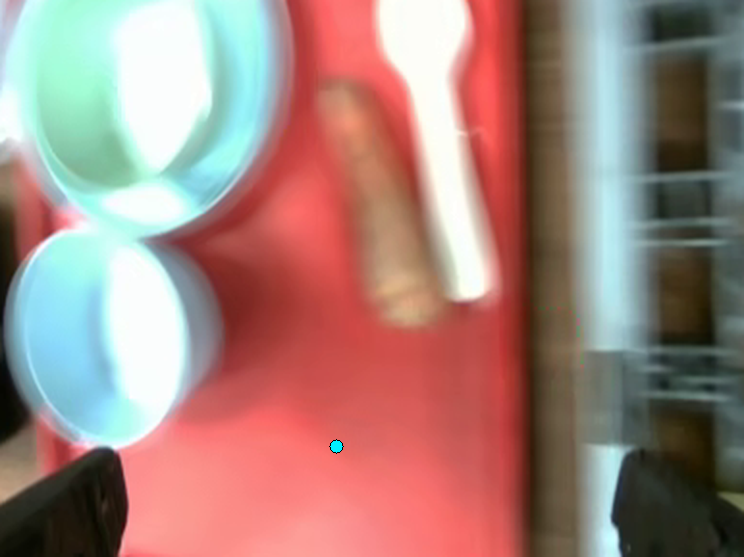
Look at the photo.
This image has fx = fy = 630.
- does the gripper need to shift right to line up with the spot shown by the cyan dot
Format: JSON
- {"estimate": false}
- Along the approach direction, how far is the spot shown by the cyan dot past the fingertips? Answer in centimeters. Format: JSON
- {"estimate_cm": 19.1}
